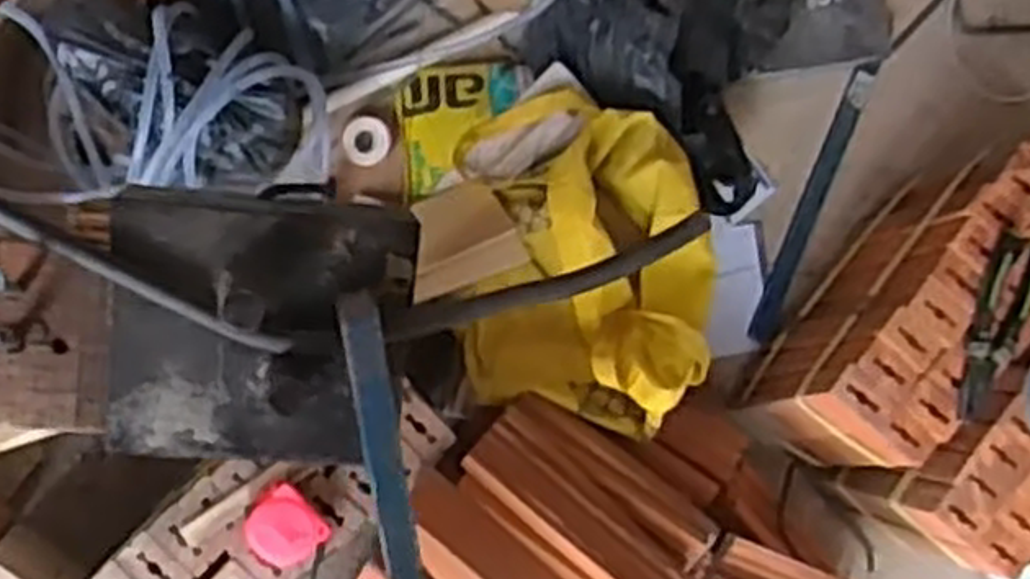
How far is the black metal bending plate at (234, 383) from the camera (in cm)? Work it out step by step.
Edge pixels: (111, 298), (403, 296)
Physical span ≈ 9.0 cm
Span in the image = √((403 − 111)² + (298 − 296)²) = 292 px
Focal length ≈ 1180 px
Depth = focal length × physical span / span in the image = 1180 × 9.0 / 292 = 36.4 cm
